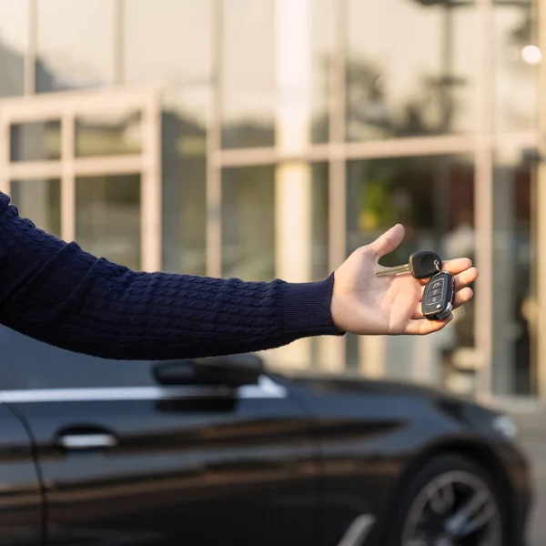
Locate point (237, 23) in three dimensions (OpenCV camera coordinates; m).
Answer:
(-0.37, -2.62, 19.77)

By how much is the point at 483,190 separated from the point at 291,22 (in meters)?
2.94

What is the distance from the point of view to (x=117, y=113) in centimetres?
2069

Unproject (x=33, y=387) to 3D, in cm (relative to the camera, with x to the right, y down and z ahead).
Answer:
(-88, 42, 694)

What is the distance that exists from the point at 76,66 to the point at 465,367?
601cm

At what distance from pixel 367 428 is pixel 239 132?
38.2ft

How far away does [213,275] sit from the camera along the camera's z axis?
20220mm

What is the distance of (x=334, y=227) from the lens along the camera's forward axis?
1918 centimetres

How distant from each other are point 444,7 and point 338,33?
56.5 inches

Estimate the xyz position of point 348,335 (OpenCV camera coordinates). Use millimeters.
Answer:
(771, 633, 19090)

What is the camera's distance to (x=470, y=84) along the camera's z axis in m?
17.9

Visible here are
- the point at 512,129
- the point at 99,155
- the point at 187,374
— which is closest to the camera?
the point at 187,374

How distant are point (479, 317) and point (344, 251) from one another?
1.83 m

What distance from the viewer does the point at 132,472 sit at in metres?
7.01

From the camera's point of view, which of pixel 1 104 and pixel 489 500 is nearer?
pixel 489 500

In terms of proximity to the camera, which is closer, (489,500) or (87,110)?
(489,500)

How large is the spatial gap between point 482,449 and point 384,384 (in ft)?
1.81

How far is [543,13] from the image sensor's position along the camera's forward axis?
57.1ft

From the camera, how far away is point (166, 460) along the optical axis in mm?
7195

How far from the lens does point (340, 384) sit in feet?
28.3

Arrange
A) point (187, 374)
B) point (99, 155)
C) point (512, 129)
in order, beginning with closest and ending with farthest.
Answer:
point (187, 374)
point (512, 129)
point (99, 155)

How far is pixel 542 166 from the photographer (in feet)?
57.0

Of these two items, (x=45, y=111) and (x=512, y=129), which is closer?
(x=512, y=129)
